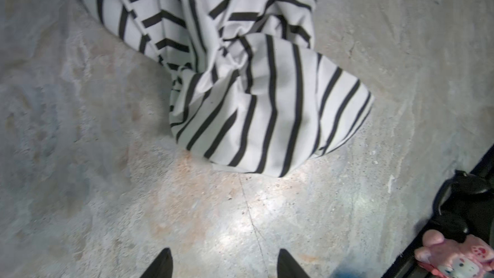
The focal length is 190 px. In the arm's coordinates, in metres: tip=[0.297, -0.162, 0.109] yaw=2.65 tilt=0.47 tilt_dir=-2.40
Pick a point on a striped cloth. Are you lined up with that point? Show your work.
Striped cloth: at (266, 105)
Where the gripper would land: (206, 197)
Gap right in the picture ~ 0.038 m
Gap up in the picture ~ 0.079 m
Picture right, in the arm's axes = (cos(yaw), sin(yaw)) = (cos(2.65), sin(2.65)) = (-0.882, 0.472)
Picture up, in the arm's axes = (-sin(yaw), cos(yaw)) = (-0.472, -0.882)
Move = gap right * picture right + gap up * picture up = 0.038 * (-0.882, 0.472) + 0.079 * (-0.472, -0.882) = (-0.071, -0.052) m
Target = tip + move = (0.297, -0.162) + (-0.071, -0.052) = (0.226, -0.214) m
Distance to move = sqrt((-0.071)**2 + (-0.052)**2) = 0.088 m
Lined up (within 0.02 m)? 0.088 >= 0.02, so no
